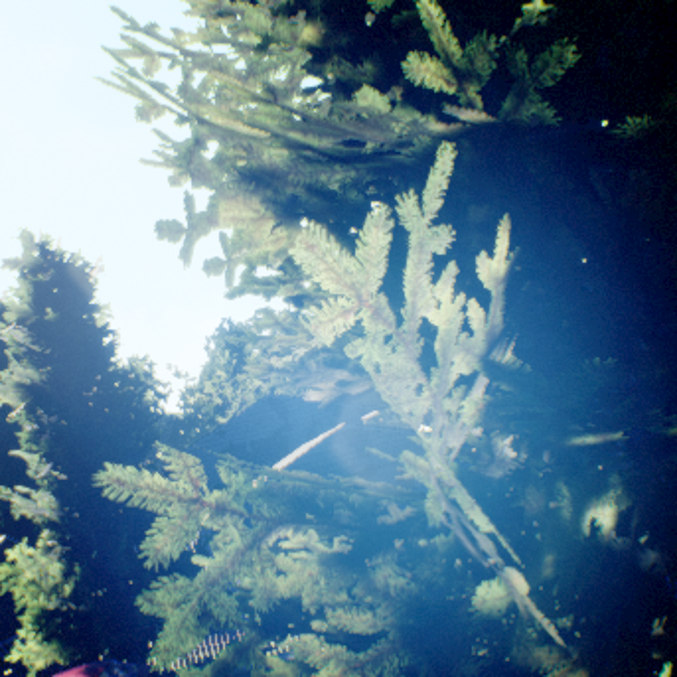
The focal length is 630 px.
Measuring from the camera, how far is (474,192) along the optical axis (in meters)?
3.60

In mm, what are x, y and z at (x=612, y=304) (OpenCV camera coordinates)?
(1498, -189, 3886)

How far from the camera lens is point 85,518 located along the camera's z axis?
20.2 metres

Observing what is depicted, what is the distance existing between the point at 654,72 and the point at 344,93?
6.05 ft

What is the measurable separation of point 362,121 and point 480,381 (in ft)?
4.64

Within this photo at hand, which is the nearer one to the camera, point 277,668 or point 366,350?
point 366,350

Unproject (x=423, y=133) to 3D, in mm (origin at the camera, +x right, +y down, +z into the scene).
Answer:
(406, -1054, 3363)

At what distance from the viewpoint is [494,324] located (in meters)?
2.88

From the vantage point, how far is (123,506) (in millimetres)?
20149

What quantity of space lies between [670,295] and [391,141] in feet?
5.17

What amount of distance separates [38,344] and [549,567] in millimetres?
20294

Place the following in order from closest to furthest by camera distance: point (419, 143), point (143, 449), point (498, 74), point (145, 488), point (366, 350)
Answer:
point (366, 350)
point (145, 488)
point (419, 143)
point (498, 74)
point (143, 449)

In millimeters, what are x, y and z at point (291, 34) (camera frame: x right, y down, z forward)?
(-341, -2025, 4207)

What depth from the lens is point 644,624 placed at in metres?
3.14

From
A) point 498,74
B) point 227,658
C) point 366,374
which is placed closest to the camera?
point 498,74

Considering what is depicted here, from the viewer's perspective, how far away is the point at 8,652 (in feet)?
110

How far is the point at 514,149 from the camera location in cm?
326

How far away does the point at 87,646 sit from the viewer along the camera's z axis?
17.9m

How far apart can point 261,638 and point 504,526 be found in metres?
1.90

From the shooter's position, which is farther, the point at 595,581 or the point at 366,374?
the point at 366,374

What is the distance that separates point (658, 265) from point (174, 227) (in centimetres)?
286

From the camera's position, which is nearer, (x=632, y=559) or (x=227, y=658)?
(x=632, y=559)

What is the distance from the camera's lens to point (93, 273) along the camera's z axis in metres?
23.4
